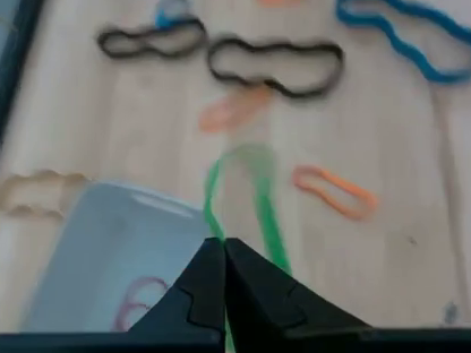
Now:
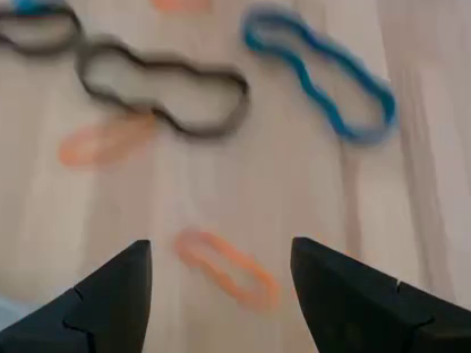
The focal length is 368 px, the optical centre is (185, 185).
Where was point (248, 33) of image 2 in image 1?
[340, 10]
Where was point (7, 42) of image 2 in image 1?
[155, 51]
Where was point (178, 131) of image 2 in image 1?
[287, 95]
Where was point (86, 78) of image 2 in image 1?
[213, 67]
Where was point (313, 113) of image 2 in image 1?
[403, 66]
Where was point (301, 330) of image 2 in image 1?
[400, 235]
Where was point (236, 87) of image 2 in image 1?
[332, 55]
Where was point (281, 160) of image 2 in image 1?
[376, 106]
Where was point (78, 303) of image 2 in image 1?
on the gripper
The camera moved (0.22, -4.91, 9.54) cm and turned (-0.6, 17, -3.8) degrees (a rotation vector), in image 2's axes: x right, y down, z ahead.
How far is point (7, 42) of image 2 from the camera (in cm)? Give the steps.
Match in image 1: (155, 51)
Lens distortion: small
With the camera's turn undone = (155, 51) rotated by (0.6, -17, 3.8) degrees = (49, 32)
Shift in x = 49 - 7 = 42 px
Pixels from centre = 49 - 185 = -136 px
Depth = (focal length * move right - pixels from centre * move ahead) / shift = (368 * 0.22 - (-136) * 9.54) / 42 = (80.96 - (-1297.44)) / 42 = 1378.4 / 42 = 32.8 cm
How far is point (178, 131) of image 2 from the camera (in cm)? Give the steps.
Match in image 1: (287, 95)
Lens distortion: small
With the camera's turn undone = (287, 95) rotated by (0.6, -17, 3.8) degrees = (181, 98)
Shift in y = 98 - 131 = -33 px
Pixels from centre = 98 - 185 = -87 px
Depth = (focal length * move down - pixels from centre * move ahead) / shift = (368 * (-4.91) - (-87) * 9.54) / (-33) = (-1806.88 - (-829.98)) / (-33) = -976.9 / (-33) = 29.6 cm
